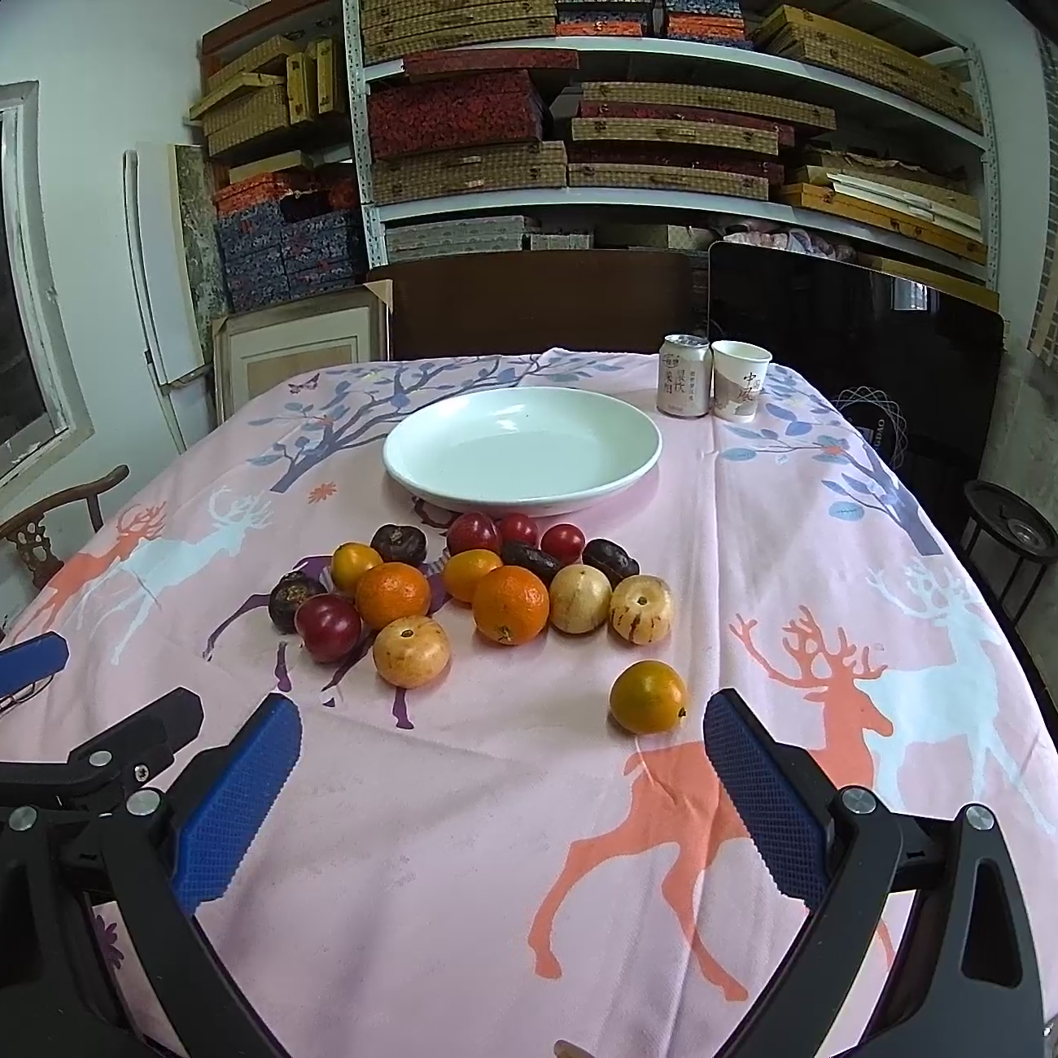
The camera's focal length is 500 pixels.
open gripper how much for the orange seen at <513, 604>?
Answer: approx. 4.3 cm
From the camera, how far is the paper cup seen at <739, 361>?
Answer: approx. 48.1 cm
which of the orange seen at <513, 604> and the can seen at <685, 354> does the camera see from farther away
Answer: the can
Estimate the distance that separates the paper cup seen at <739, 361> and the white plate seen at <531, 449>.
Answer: approx. 25.6 cm
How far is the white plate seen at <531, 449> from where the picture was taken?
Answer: approx. 49.0 cm
